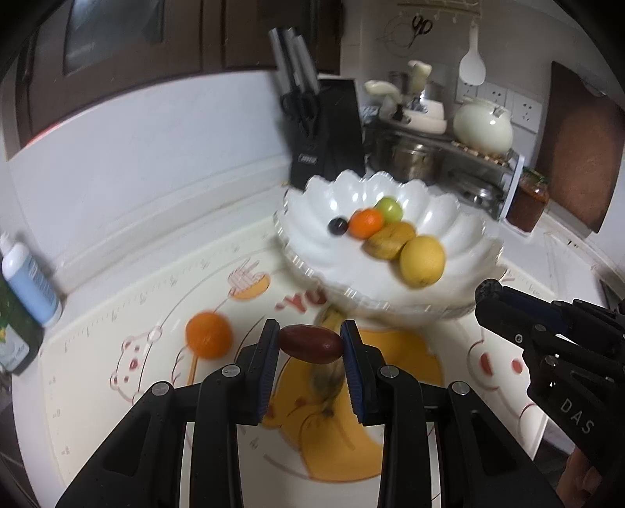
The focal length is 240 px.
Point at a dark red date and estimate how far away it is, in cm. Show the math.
Location: (307, 342)
Edge pixels: (308, 362), (313, 325)
Apparent size = sqrt((313 - 308)^2 + (362 - 325)^2) = 37 px
Actual size: about 1.8 cm
Depth = focal length * actual size / apparent size = 240 * 1.8 / 37 = 11.7 cm
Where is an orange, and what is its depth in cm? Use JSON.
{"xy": [209, 332], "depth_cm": 18.8}
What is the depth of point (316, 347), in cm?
10.9
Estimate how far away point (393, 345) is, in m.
0.217
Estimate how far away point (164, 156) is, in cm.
30.2
